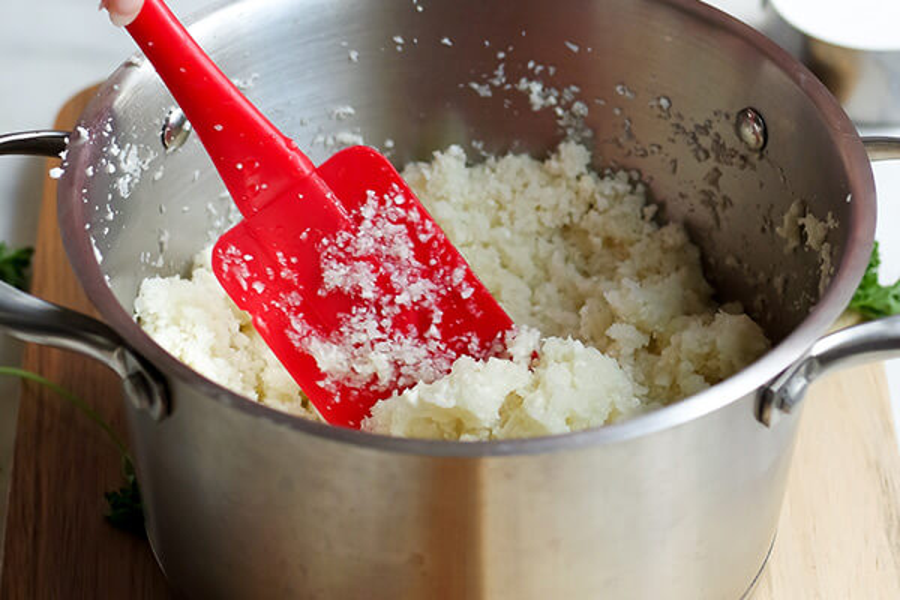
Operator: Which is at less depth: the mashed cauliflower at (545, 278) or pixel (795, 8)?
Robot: the mashed cauliflower at (545, 278)
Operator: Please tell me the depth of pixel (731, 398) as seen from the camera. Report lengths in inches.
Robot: 17.3 in
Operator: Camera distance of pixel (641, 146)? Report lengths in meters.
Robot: 0.598 m
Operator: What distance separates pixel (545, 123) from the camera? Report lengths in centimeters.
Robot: 60.8 cm
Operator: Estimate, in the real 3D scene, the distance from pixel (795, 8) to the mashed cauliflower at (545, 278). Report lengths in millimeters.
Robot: 188 mm
